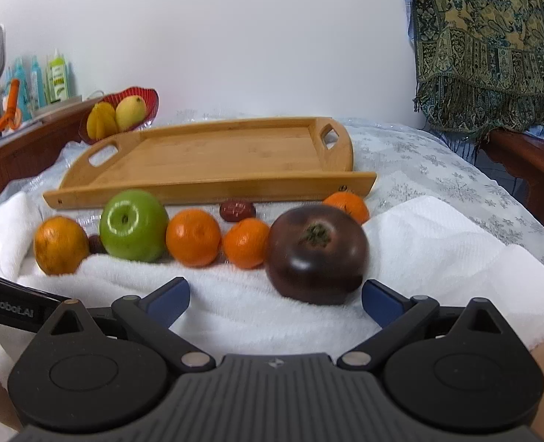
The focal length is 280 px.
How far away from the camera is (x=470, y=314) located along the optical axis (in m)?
0.067

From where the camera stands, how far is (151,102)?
1.856 ft

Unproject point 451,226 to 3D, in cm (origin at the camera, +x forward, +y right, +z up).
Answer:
(20.4, 15.7, -0.6)

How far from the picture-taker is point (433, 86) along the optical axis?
20.42 inches

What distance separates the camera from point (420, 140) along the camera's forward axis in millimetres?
464

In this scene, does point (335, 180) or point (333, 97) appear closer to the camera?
point (335, 180)

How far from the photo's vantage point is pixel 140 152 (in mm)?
396

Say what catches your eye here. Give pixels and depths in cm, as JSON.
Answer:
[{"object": "patterned cloth", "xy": [488, 52], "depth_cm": 45.6}, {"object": "green apple", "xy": [133, 225], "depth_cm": 17.3}, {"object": "white towel", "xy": [244, 311], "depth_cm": 14.7}, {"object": "empty bamboo tray", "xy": [214, 159], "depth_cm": 33.6}, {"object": "dark purple tomato", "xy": [318, 254], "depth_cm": 14.3}, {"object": "glossy snowflake cover", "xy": [428, 163], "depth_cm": 32.5}]

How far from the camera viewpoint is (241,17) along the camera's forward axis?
1.960ft

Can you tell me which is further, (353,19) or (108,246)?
(353,19)

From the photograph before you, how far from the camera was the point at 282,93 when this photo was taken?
708 millimetres

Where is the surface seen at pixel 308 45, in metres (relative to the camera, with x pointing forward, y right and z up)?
(0.628, 0.095, 0.472)

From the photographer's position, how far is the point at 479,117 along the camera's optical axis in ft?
1.713

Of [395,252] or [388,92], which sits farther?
[388,92]

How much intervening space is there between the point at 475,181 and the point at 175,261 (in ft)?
1.235

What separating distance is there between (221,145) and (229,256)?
23.9 centimetres

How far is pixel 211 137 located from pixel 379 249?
333mm

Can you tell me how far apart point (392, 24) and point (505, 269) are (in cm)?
72.6
